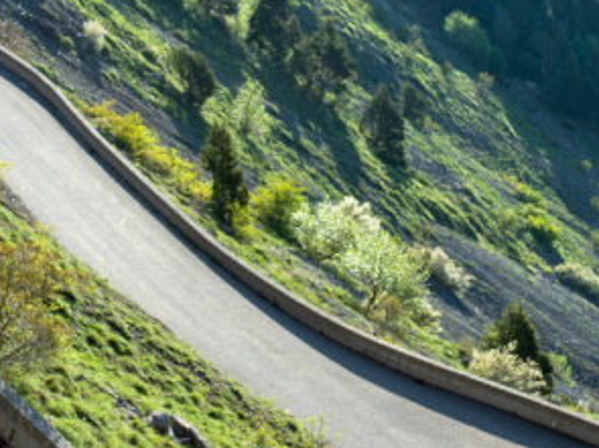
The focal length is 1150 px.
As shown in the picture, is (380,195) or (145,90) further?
(380,195)

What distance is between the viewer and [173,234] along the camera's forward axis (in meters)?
31.5

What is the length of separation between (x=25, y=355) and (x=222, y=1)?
165 ft

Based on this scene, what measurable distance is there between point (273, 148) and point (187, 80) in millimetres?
5477

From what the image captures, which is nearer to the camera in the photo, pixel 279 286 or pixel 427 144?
pixel 279 286

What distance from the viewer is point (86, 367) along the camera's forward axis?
2063 centimetres

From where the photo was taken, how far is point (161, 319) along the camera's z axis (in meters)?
26.7

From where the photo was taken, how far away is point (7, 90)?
36.7 metres

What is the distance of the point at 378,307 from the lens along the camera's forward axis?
3486 centimetres

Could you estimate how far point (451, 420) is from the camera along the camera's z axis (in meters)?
27.9

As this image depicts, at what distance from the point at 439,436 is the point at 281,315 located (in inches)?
207

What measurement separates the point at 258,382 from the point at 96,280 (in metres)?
4.30

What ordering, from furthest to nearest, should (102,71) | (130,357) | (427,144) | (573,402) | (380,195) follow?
(427,144), (380,195), (102,71), (573,402), (130,357)

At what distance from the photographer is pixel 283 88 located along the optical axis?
6545 cm

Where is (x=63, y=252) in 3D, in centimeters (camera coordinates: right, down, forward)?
(-554, 65, 2670)

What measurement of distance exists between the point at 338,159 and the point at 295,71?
929 cm

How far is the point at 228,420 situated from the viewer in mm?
22762

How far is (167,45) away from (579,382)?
25.0 metres

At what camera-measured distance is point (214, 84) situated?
2071 inches

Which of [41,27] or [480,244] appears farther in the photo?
[480,244]

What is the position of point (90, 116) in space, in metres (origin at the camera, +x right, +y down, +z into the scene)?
(-7.15, -3.67, 38.50)

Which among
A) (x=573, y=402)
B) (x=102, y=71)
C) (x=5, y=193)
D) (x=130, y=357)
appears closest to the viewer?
(x=130, y=357)

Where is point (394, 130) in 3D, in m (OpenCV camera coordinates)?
(5.36, -5.40, 65.85)
